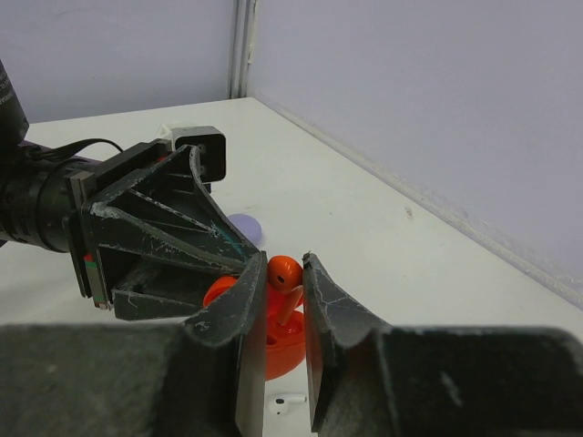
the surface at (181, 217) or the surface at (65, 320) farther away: surface at (65, 320)
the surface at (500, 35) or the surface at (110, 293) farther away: surface at (500, 35)
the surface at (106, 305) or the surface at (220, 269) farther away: surface at (106, 305)
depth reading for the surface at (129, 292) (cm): 17.6
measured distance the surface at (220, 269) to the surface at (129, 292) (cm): 5.5
